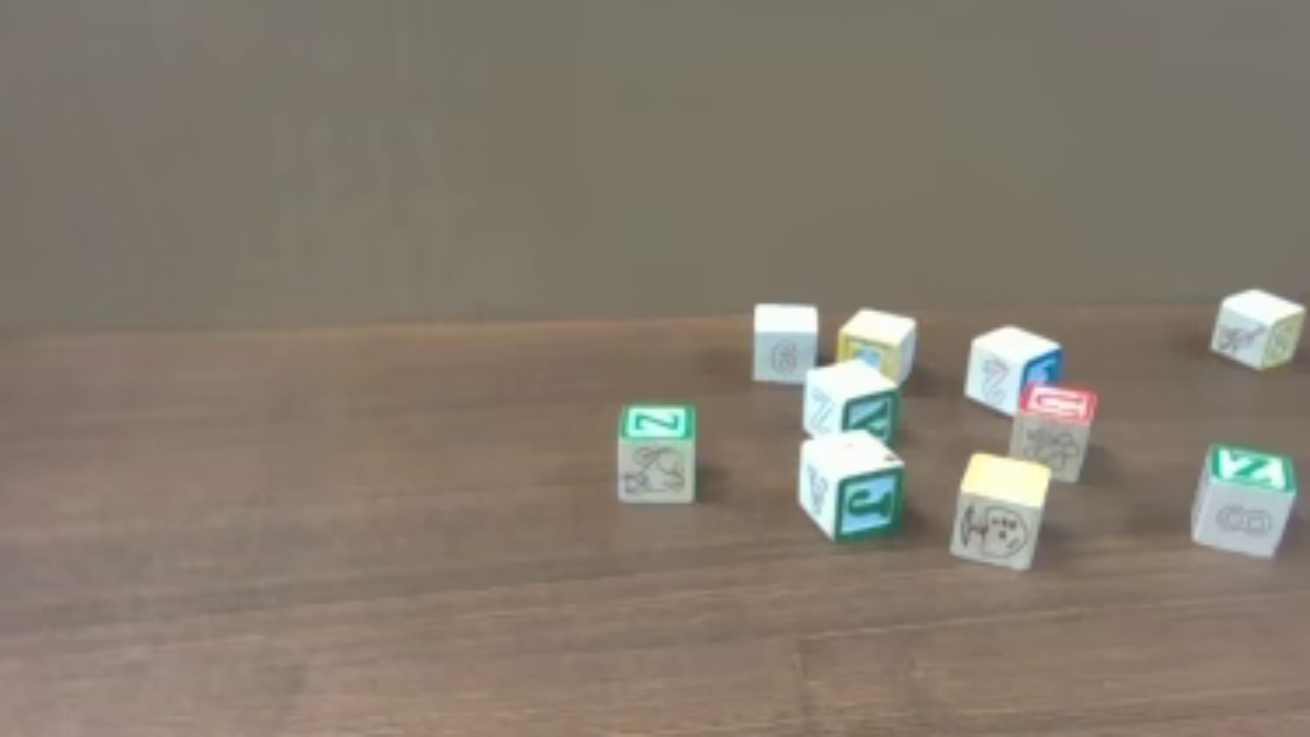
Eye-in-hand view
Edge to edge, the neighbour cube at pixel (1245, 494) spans 3.3 cm.
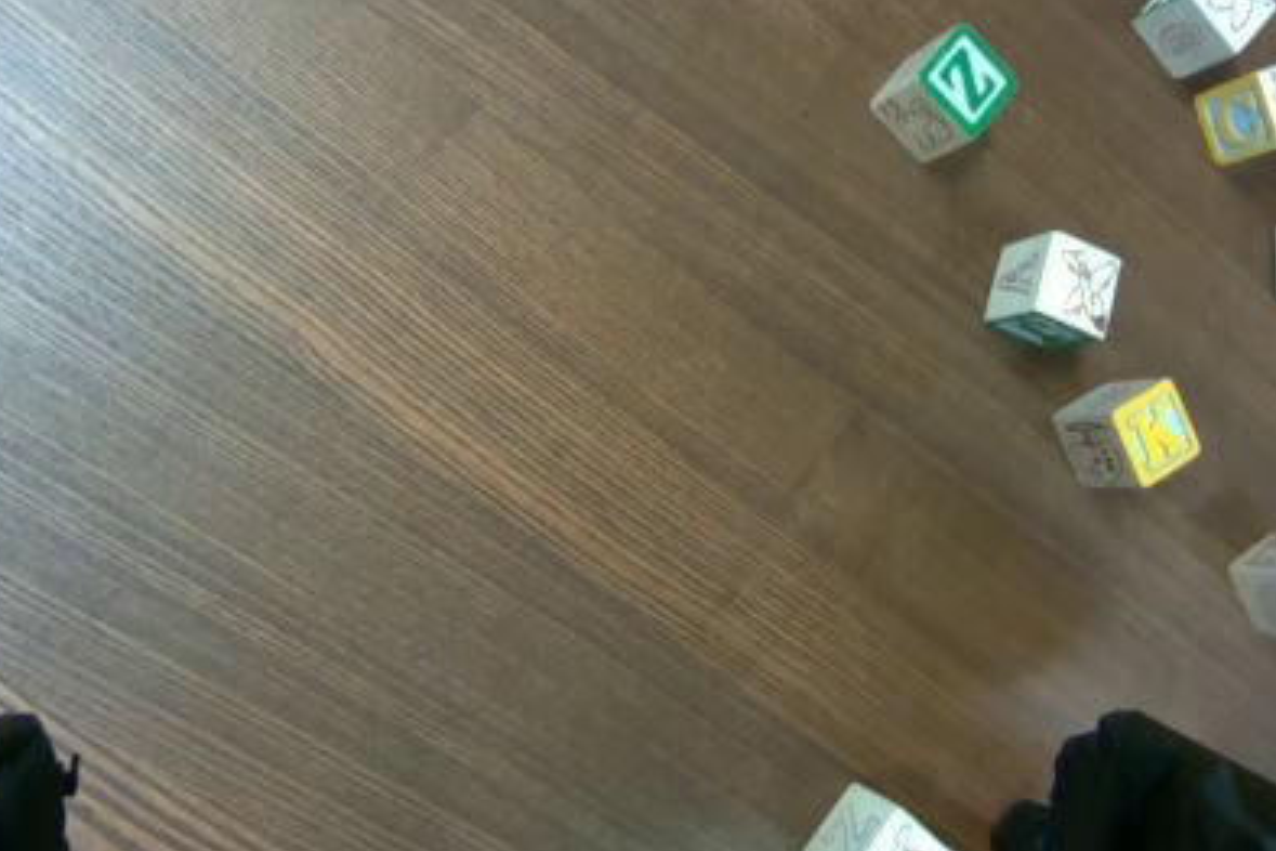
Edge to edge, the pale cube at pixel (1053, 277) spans 3.8 cm.
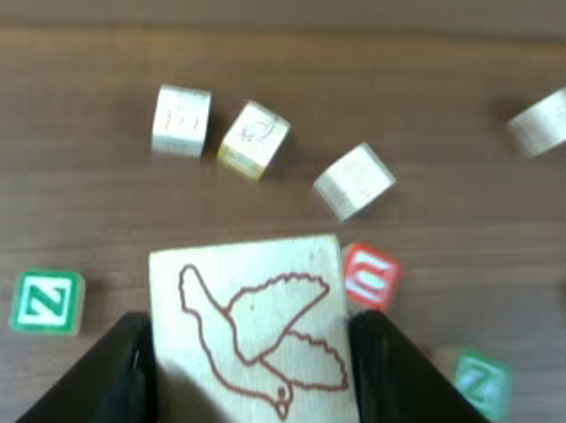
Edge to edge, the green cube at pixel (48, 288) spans 3.3 cm.
